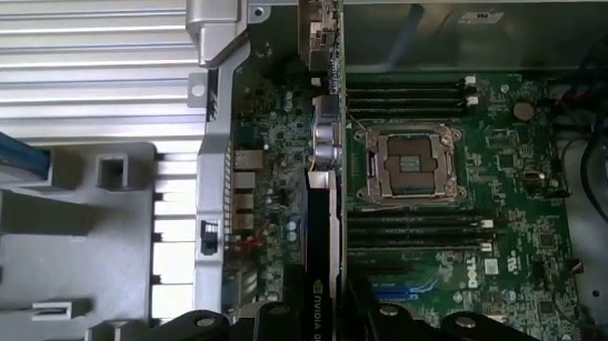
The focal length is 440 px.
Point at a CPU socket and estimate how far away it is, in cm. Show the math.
Position in the image: (409, 157)
Opposite edges: (367, 166), (452, 163)
Apparent size = √((452 − 367)² + (166 − 163)²) = 85 px
Real size ≈ 8.0 cm
Distance = focal length × real size / apparent size = 440 × 8.0 / 85 = 41.4 cm
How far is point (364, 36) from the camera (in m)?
0.355
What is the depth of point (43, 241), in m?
0.419
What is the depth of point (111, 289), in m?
0.410
